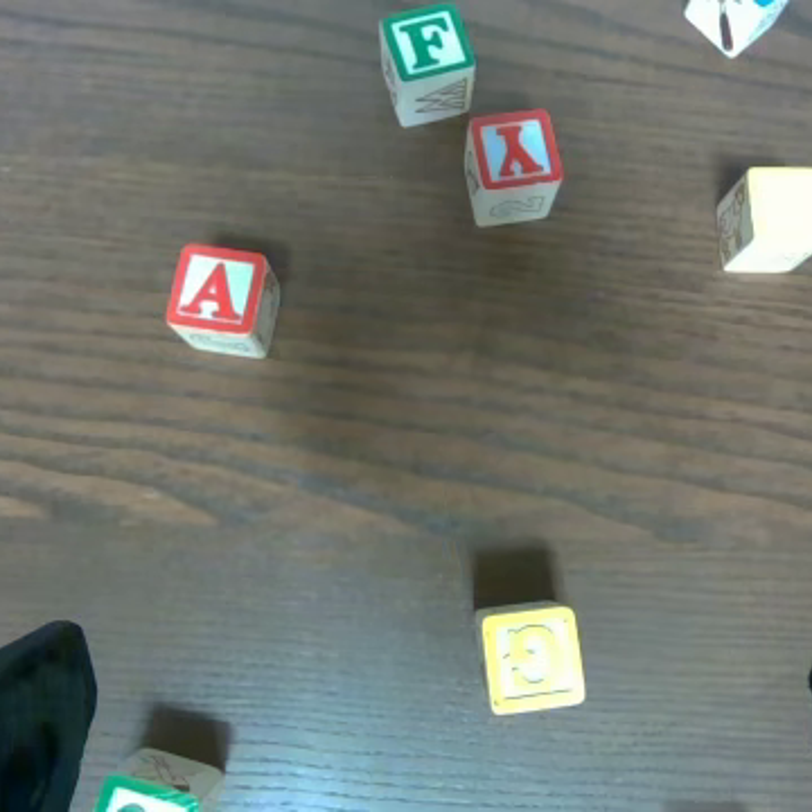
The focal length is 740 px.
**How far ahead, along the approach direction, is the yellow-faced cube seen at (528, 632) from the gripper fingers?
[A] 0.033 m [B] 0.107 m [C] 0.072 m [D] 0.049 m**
[B] 0.107 m

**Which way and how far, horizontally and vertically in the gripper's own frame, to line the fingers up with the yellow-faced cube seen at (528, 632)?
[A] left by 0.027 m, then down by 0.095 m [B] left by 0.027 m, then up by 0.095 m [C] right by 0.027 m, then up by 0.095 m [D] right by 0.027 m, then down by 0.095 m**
[D] right by 0.027 m, then down by 0.095 m

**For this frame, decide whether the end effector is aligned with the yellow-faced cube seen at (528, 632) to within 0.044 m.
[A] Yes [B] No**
[B] No

